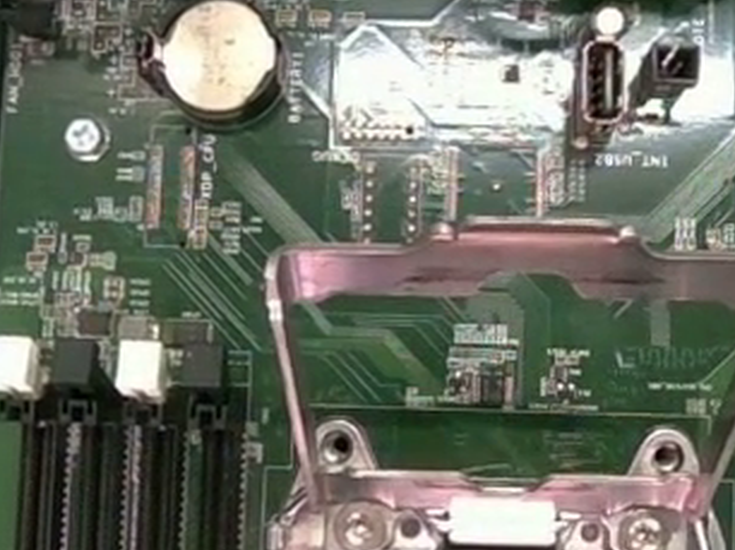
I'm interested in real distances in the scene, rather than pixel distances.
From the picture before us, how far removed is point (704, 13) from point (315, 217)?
0.08 m

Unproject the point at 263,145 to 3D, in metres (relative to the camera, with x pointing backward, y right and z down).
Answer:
(-0.170, -0.018, -0.023)

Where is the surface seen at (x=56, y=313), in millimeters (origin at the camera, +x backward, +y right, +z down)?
(-170, -54, 7)

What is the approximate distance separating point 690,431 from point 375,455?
5.4 cm

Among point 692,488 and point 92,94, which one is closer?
point 692,488

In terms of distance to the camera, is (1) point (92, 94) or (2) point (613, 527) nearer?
(2) point (613, 527)

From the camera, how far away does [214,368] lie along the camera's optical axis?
0.485 feet

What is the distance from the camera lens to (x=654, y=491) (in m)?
0.15

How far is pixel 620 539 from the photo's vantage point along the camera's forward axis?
152 millimetres

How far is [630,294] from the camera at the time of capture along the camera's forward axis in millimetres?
160

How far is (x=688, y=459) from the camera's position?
0.16 meters

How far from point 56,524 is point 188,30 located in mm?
87

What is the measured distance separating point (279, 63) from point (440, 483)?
78 millimetres

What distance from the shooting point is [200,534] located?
0.16 m

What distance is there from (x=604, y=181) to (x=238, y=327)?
68mm

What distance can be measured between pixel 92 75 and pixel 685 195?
0.351ft

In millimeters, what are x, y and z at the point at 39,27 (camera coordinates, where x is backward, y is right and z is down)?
(-174, -58, -44)

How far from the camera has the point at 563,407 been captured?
16.0cm

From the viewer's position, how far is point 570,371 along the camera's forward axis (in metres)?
0.16

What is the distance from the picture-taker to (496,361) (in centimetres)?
16.2
